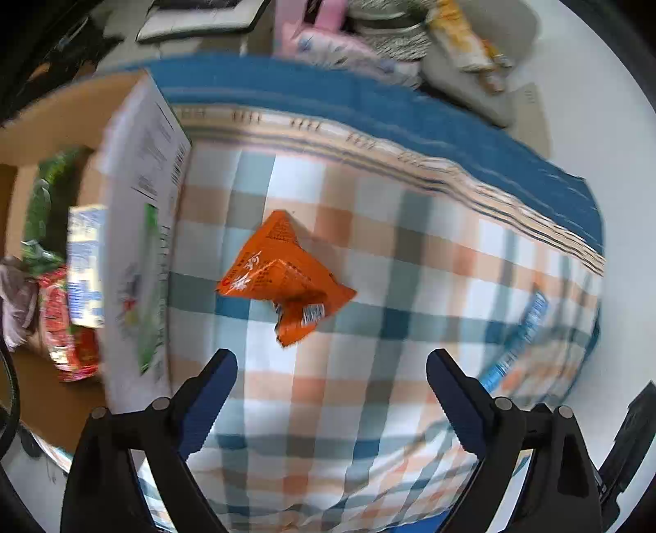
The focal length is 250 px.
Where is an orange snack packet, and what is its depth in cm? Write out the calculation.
Location: (283, 279)
Edges: (244, 244), (316, 326)
Size in the image = √((316 - 244)² + (326 - 244)²) = 109 px
True size ≈ 7.5 cm
Depth = focal length × true size / size in the image = 250 × 7.5 / 109 = 17.2 cm
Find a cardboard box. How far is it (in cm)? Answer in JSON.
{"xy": [139, 254], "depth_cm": 11.8}
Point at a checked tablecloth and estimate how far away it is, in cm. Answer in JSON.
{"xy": [410, 287], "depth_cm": 20.8}
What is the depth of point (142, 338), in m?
0.129
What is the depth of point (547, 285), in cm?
23.7
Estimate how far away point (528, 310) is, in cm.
23.8
